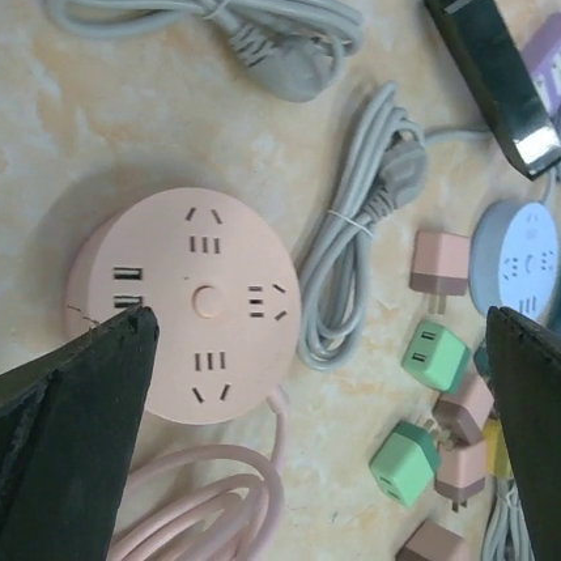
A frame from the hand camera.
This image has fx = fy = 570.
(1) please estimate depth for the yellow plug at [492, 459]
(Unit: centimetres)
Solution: Depth: 47.5cm.
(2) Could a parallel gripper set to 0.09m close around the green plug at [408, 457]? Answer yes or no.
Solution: Yes.
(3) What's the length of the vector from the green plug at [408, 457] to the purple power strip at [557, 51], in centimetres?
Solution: They're about 36.5cm apart.
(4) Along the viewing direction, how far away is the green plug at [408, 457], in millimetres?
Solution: 401mm.
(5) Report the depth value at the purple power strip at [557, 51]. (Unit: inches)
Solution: Close to 19.4in.
